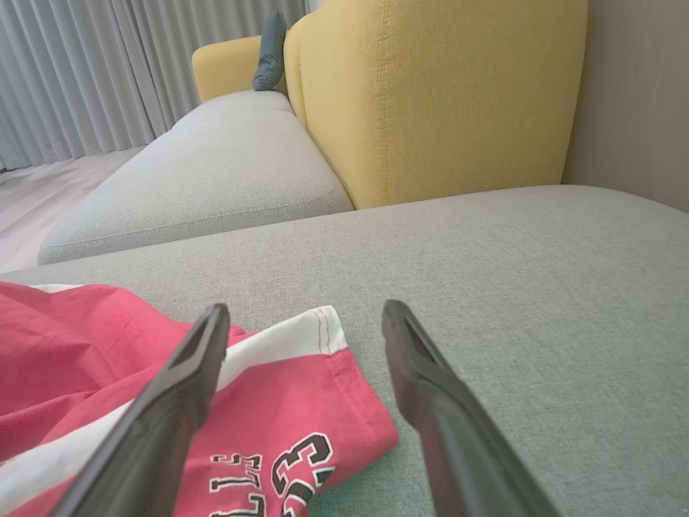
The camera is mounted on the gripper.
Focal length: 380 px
* **depth at the yellow armchair at pixel 424,91:** 53.4 cm
* **estimated depth of the spot at 468,339:** 23.9 cm
* **the grey sofa at pixel 206,167 depth (from camera):** 77.1 cm
* **lens-to-wooden floor at pixel 6,222 distance:** 188.3 cm
* **the spot at 666,443 depth (from camera):** 17.3 cm
* **the wooden floor at pixel 6,222 ↔ the grey sofa at pixel 206,167 distance:** 191.9 cm
* **camera depth of the spot at 621,326:** 24.1 cm
* **depth to the spot at 527,22:** 51.7 cm
